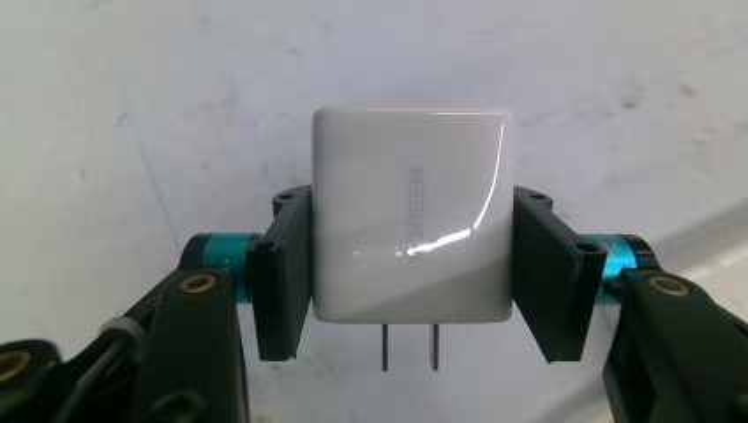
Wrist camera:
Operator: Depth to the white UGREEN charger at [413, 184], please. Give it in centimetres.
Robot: 9.2
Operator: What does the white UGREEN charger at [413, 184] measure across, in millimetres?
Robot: 48
